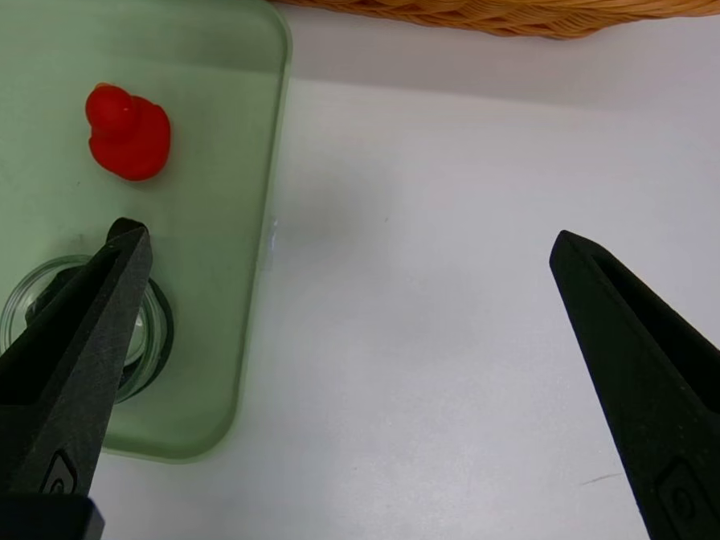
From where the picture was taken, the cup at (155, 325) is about 245 millimeters away.
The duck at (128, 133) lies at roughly 266 millimeters from the camera.
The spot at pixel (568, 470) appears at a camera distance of 296 millimeters.
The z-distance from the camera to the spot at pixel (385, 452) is 290 millimeters.
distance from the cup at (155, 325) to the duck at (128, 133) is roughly 104 millimeters
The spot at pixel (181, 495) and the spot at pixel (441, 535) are 144 millimeters apart.
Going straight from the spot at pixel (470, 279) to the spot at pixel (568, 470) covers 116 millimeters.
